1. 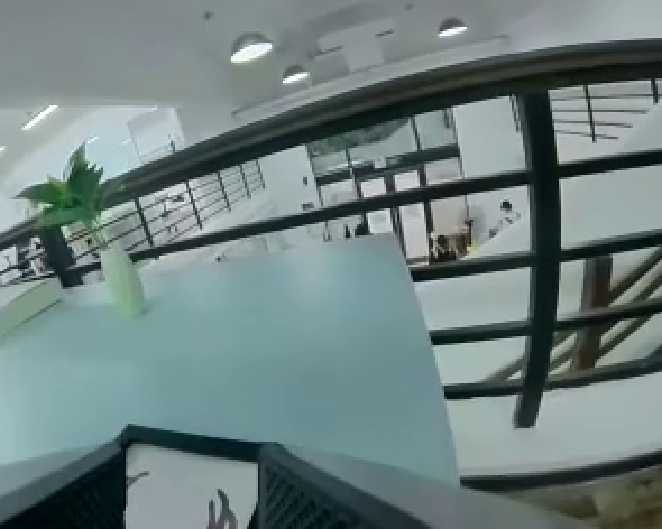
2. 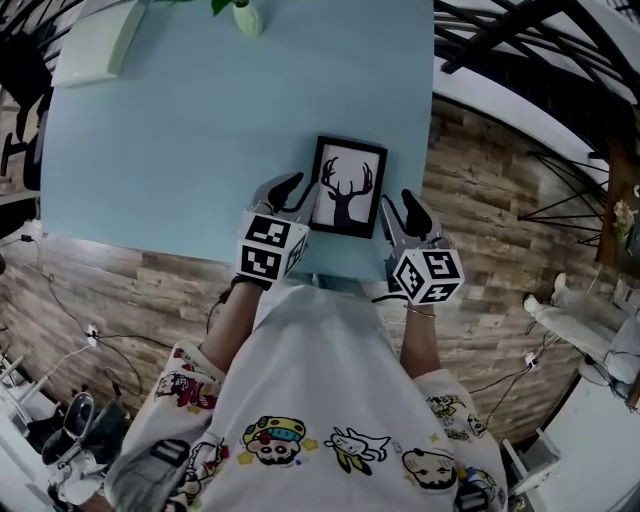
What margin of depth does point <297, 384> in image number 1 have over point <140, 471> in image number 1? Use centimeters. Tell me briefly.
Depth difference is 10.1 cm.
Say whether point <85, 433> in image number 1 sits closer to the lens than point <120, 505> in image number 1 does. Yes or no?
No
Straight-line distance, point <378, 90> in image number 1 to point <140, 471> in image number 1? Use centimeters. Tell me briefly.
It's about 72.0 cm.
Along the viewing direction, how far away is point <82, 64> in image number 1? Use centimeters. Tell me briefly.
Close to 239.5 cm.
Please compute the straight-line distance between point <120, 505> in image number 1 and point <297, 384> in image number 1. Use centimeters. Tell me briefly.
I get 22.6 cm.
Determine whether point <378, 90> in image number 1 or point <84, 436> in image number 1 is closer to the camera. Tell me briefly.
Looks like point <84, 436> in image number 1.
